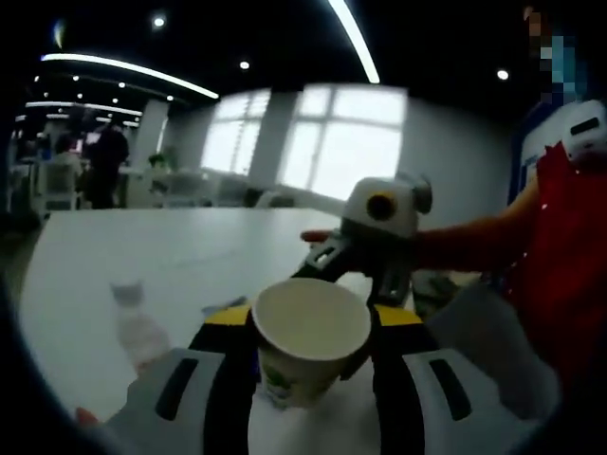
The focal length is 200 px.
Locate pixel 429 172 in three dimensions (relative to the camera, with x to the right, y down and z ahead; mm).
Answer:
(1481, -627, 2172)

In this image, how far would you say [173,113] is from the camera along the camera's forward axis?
473.7 centimetres

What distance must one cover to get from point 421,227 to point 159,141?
6173mm

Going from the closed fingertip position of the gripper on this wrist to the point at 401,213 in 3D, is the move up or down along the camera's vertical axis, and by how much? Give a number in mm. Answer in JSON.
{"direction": "up", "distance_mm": 58}

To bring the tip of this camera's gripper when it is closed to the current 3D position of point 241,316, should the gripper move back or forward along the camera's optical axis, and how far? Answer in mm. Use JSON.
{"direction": "back", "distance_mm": 29}

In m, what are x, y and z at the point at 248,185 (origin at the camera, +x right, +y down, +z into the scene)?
(-0.922, -0.550, 2.825)

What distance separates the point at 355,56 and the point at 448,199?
94.03 inches

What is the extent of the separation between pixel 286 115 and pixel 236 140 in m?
1.194

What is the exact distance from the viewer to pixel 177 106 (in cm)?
454.4

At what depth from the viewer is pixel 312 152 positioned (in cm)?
288.0

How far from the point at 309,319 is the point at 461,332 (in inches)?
14.09

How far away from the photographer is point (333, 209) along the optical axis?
2.796 meters

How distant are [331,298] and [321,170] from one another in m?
2.849

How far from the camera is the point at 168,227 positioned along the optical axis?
2.114 feet

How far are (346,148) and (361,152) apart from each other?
0.227m

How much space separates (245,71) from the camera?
2.980 meters

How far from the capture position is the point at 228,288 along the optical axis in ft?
1.373

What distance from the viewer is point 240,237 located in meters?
0.785

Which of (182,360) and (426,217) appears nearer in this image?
(182,360)

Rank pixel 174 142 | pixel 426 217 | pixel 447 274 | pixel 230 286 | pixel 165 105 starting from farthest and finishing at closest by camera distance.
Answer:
pixel 174 142 > pixel 165 105 > pixel 426 217 > pixel 447 274 > pixel 230 286

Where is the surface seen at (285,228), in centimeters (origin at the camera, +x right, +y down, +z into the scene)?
(-14.5, 3.5, 112.6)

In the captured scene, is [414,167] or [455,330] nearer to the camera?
[455,330]

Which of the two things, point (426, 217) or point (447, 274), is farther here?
point (426, 217)

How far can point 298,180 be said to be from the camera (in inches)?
118.60

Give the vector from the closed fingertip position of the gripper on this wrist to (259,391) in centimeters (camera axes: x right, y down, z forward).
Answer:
(-6.6, 17.3, 6.4)

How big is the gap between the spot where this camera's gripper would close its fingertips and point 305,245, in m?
0.783

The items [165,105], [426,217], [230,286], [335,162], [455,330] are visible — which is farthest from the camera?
[165,105]
